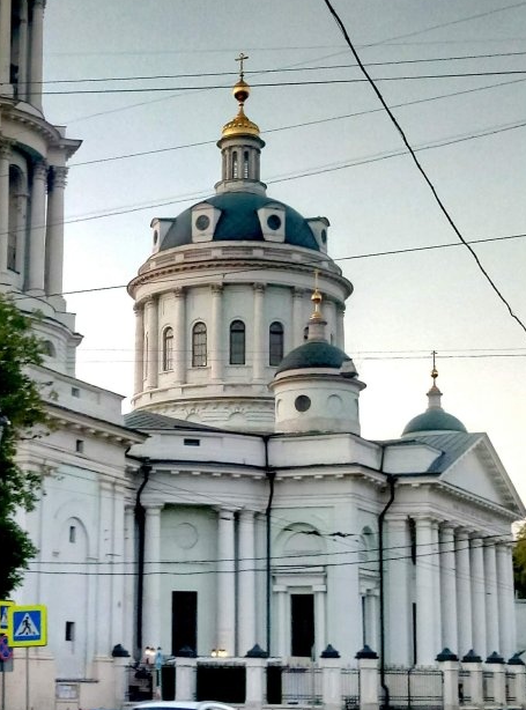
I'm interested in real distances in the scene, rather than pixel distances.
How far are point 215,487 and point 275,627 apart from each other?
6.46 m

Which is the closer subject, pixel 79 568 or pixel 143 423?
pixel 79 568

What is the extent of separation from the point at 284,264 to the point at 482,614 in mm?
20087

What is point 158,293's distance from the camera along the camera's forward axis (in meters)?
77.2

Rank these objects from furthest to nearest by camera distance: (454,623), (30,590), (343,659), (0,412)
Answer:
(454,623) → (343,659) → (30,590) → (0,412)

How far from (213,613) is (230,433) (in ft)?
25.0

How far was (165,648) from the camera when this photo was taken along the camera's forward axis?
6085 cm

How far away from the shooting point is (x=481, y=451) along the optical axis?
76.2 m

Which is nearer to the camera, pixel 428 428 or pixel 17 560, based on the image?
pixel 17 560

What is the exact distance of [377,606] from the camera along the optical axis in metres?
66.8

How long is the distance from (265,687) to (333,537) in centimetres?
1242

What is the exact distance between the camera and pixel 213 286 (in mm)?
75003

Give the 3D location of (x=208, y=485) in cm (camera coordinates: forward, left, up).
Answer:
(6276, 225, -538)

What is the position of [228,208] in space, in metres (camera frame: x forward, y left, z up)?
(78.13, 1.79, 7.52)

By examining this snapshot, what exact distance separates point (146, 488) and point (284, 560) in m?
7.29

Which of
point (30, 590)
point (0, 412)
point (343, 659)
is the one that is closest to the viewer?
point (0, 412)

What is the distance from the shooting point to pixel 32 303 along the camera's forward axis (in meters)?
51.0

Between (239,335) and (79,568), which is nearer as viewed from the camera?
(79,568)

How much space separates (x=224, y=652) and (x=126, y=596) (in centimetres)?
524

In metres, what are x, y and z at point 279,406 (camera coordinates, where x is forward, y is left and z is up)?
(68.27, -0.72, -2.31)

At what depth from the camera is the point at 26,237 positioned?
52260 mm

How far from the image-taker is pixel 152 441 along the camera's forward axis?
205 feet

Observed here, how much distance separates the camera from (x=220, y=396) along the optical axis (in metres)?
73.5
